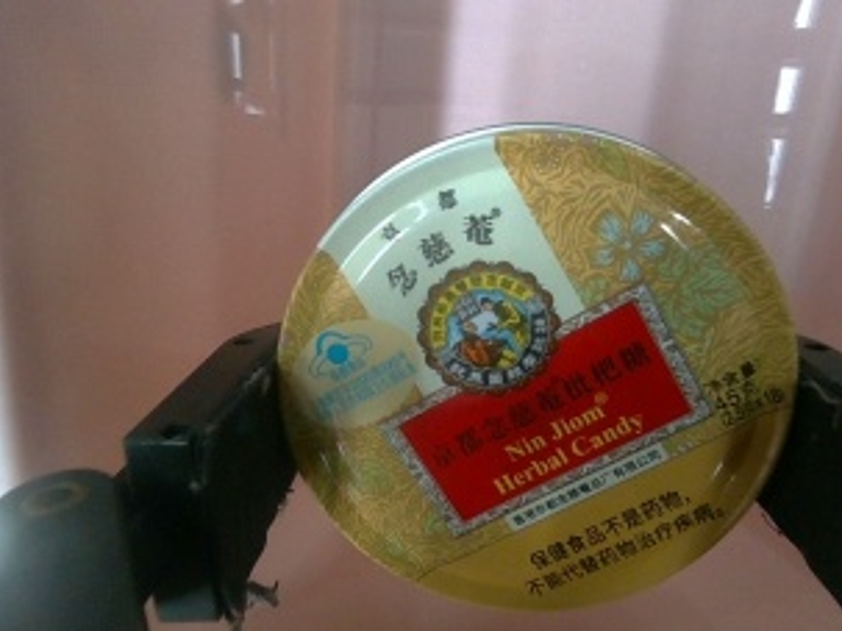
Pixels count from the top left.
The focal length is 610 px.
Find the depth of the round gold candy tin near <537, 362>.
Depth: 7.7 centimeters.
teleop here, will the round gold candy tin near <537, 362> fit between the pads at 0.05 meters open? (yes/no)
No.
